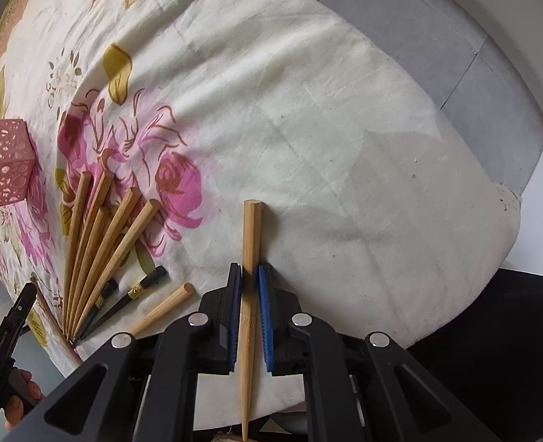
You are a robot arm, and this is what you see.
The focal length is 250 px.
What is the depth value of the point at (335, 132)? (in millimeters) 102
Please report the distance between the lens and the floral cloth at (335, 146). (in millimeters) 103
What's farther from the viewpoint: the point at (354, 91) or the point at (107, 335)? point at (107, 335)
